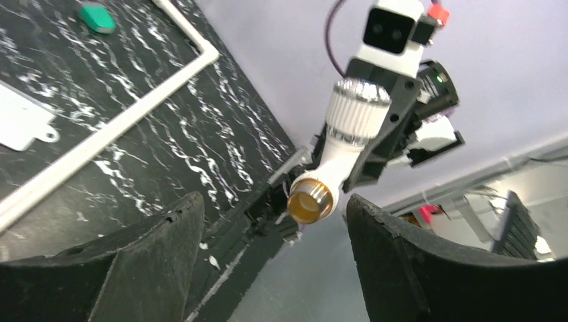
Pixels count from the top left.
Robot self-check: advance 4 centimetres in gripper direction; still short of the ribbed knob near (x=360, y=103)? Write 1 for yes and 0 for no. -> 1
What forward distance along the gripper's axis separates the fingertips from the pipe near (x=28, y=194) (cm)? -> About 10.4 centimetres.
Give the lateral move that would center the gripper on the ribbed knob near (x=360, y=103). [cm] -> Roughly 5.3 centimetres to the right.
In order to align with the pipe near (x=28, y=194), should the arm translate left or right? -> Left, judging by the image.
